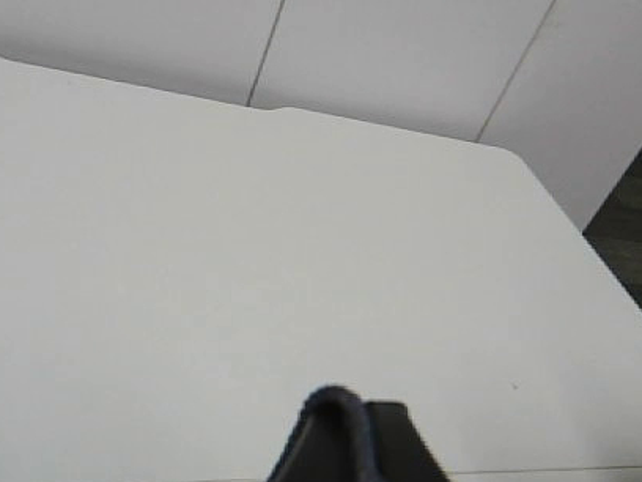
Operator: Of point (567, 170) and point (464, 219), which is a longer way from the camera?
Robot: point (567, 170)
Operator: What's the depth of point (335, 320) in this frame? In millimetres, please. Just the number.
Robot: 752
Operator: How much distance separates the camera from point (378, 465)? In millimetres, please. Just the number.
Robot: 95
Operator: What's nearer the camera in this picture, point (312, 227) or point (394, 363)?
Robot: point (394, 363)
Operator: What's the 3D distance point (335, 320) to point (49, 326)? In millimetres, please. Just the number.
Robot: 261
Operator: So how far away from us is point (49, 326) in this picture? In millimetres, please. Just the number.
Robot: 629
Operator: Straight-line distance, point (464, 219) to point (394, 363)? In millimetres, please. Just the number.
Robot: 334
